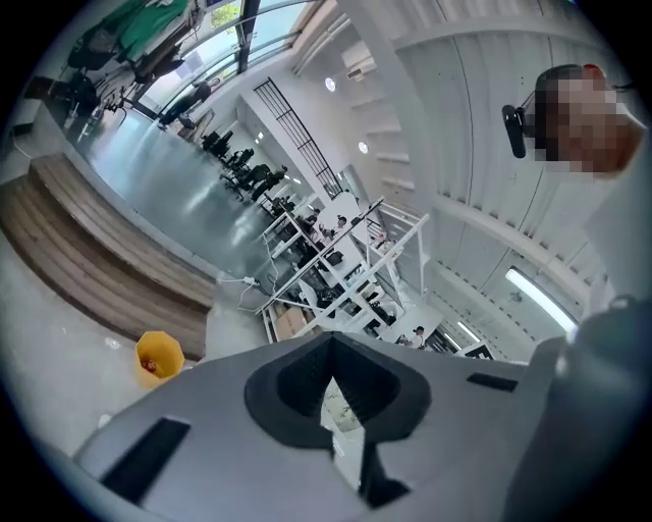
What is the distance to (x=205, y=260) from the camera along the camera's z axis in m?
1.104

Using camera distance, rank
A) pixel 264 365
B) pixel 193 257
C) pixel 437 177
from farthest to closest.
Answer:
pixel 437 177, pixel 193 257, pixel 264 365

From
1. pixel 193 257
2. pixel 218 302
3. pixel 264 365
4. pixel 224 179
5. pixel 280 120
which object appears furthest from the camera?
pixel 280 120

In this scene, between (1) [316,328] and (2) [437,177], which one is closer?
(1) [316,328]

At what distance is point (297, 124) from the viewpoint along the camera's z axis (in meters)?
4.963

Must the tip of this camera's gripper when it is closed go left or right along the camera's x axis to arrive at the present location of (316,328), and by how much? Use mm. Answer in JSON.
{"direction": "left", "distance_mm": 121}

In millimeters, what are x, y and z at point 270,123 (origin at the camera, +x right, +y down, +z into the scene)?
(-2204, -5094, 4519)

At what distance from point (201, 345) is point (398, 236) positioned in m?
2.118

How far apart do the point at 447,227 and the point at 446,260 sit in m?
1.044

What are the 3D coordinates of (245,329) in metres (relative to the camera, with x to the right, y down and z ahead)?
(-0.830, 0.710, 1.337)

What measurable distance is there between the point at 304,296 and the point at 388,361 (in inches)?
82.89

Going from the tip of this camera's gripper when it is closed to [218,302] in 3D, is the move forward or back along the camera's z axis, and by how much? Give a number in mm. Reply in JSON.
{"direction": "forward", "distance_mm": 1178}

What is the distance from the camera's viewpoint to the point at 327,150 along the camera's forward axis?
6.036 m

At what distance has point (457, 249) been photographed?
238.3cm

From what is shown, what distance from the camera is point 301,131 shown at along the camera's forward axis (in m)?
5.167

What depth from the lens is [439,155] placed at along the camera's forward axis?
145.8cm

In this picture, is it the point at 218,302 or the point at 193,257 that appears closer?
the point at 193,257

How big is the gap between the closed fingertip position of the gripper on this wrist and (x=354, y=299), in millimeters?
1352

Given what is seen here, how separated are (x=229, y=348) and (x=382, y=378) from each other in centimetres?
145.6

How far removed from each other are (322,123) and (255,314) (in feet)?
24.149

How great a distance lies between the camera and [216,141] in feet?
13.701

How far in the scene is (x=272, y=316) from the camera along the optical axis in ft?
5.266

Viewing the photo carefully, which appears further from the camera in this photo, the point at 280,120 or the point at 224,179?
the point at 280,120

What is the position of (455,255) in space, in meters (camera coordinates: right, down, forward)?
(2.508, -0.058, 2.538)

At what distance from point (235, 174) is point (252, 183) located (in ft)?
1.955

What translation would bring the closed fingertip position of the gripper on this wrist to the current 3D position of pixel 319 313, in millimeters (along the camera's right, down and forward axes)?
(-94, 455, 1257)

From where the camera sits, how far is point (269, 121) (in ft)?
14.617
